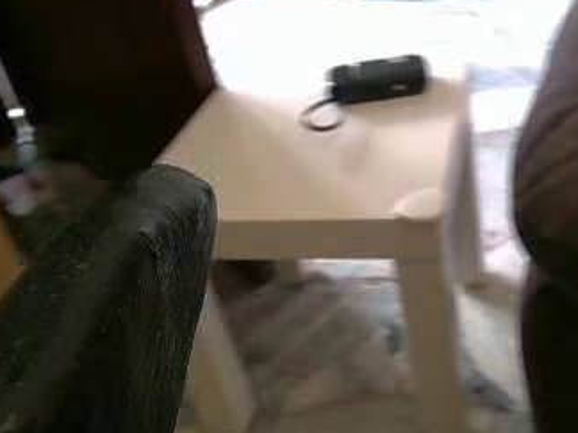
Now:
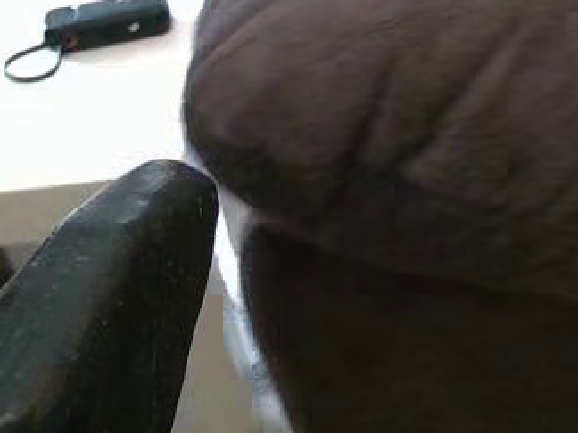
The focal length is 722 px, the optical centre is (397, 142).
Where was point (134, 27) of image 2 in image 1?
[400, 87]
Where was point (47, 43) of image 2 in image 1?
[335, 97]
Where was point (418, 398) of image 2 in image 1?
out of view
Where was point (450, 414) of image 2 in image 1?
out of view
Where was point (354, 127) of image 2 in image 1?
out of view
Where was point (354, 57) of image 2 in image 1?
out of view
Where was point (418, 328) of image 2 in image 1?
out of view
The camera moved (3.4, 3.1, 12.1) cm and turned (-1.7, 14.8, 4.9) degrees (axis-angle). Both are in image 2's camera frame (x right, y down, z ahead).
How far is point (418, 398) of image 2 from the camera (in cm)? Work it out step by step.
Same point in image 1: out of view, so can't triangulate
Depth by eye: about 29.6 cm
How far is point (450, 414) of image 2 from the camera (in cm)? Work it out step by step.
Same point in image 1: out of view, so can't triangulate
Depth by eye: about 29.9 cm
